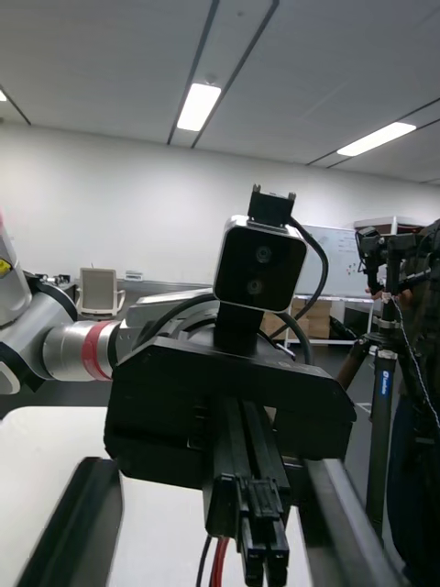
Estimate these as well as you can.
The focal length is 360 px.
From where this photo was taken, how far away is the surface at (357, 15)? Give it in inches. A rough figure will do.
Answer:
about 90 inches
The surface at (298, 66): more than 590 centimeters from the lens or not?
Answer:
no
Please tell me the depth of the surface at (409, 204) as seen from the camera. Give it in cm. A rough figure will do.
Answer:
about 576 centimeters
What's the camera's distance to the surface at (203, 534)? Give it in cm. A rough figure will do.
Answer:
about 60 centimeters
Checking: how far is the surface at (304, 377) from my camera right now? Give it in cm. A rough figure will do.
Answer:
about 17 centimeters
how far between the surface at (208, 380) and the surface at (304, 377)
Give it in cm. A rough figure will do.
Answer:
about 5 centimeters
